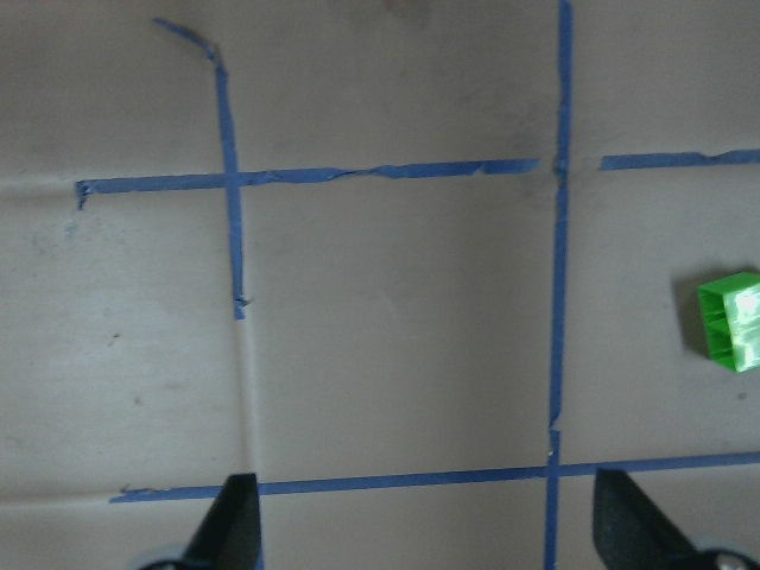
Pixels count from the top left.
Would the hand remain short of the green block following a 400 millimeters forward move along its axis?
No.
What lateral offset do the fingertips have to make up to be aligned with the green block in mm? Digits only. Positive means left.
-234
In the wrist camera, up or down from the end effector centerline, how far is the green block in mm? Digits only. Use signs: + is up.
21
